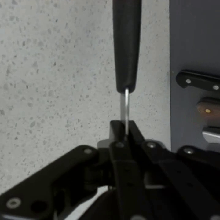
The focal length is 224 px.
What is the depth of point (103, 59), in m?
0.219
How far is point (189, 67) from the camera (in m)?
0.328
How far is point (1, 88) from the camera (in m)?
0.146
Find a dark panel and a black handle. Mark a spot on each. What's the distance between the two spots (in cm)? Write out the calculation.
Dark panel: pixel (219, 36), depth: about 28.0 cm
Black handle: pixel (126, 45), depth: about 13.7 cm
Offset across the image: about 15.5 cm
Depth offset = 28.0 - 13.7 = 14.3 cm
Total distance = sqrt(offset across the image^2 + depth offset^2) = sqrt(15.5^2 + 14.3^2) = 21.1 cm
